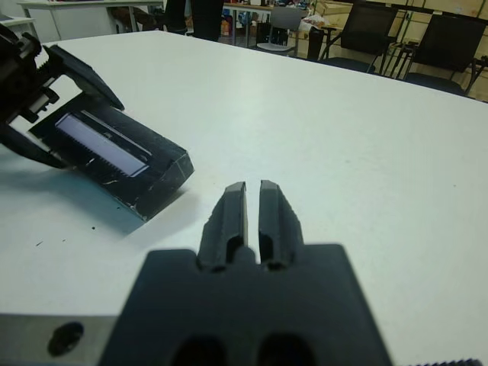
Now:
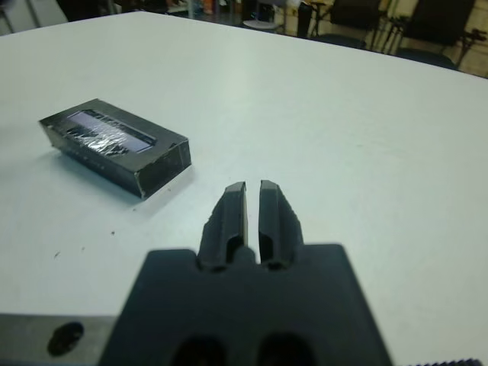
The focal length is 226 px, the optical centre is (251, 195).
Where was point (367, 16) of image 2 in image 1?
[377, 41]
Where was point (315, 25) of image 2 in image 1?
[325, 49]
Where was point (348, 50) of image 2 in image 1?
[353, 74]
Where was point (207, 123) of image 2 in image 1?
[209, 137]
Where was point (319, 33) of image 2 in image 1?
[330, 56]
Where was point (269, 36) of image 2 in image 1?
[279, 58]
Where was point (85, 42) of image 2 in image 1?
[103, 57]
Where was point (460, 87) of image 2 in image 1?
[463, 112]
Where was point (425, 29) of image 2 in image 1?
[435, 55]
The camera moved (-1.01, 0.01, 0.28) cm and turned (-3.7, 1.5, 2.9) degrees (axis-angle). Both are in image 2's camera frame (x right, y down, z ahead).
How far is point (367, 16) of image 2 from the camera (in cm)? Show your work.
Match in image 1: (377, 41)
Lens distortion: small
With the camera's turn undone = (377, 41) rotated by (3.7, -1.5, -2.9) degrees = (367, 15)
Disparity in y = 15 - 16 = -1 px, too small to triangulate
Depth ≈ 205.0 cm
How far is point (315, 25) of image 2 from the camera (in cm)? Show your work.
Match in image 1: (325, 49)
Lens distortion: small
With the camera's turn undone = (325, 49) rotated by (3.7, -1.5, -2.9) degrees = (314, 25)
Disparity in x = 314 - 315 = -1 px, too small to triangulate
Depth ≈ 227.2 cm
